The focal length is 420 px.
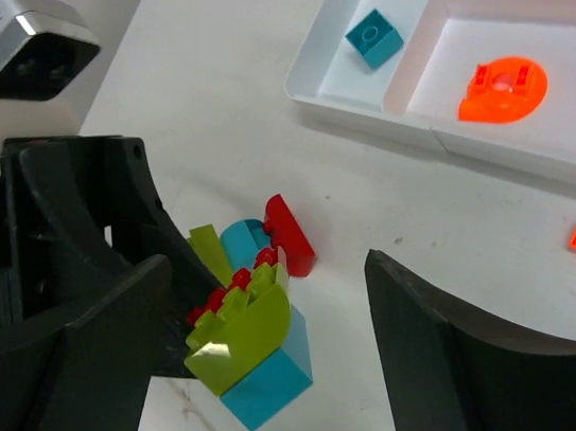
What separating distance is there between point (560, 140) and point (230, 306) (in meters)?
0.221

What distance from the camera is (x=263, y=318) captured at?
15.3 centimetres

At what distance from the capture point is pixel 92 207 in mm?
217

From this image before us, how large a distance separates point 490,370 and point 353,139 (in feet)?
0.948

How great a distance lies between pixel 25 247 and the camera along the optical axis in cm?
16.9

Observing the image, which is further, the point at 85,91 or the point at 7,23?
the point at 85,91

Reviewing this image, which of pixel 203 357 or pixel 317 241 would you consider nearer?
pixel 203 357

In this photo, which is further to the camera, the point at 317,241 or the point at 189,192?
the point at 189,192

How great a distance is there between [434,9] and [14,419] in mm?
322

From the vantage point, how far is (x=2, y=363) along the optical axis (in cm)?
6.2

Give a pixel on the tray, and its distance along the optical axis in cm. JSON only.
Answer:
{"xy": [349, 109], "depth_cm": 29.4}

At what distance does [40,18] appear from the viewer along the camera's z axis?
159 millimetres

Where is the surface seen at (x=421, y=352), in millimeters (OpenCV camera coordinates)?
(30, 30, 94)

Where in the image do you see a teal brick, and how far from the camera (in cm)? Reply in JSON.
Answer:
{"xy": [272, 382], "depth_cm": 15.8}

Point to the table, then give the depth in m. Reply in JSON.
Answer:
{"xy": [450, 226], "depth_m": 0.278}

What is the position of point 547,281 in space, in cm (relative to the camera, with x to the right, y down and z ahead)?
(14.8, 3.7, 23.9)

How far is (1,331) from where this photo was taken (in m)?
0.080

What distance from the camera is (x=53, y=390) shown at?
75 mm

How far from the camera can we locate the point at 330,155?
34.7 cm

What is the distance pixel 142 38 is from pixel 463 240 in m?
0.520
